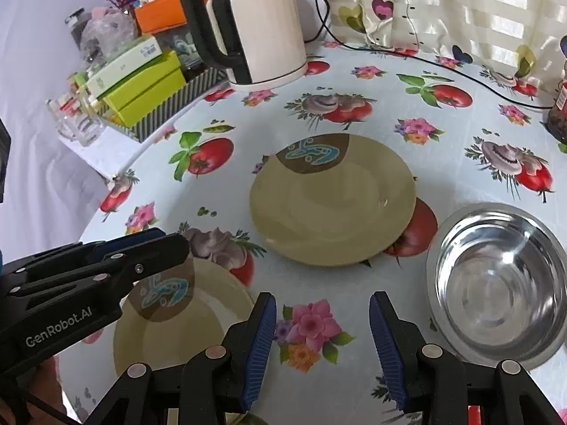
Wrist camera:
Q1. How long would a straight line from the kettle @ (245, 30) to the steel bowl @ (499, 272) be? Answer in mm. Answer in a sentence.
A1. The straight-line distance between the kettle @ (245, 30) and the steel bowl @ (499, 272) is 429 millimeters.

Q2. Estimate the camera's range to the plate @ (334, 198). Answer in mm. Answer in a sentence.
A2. Seen from the camera, the plate @ (334, 198) lies at a depth of 249 millimeters.

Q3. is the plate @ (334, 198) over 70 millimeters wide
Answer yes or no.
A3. yes

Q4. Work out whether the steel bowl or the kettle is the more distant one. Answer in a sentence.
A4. Comparing the steel bowl with the kettle, the object at greater depth is the kettle.

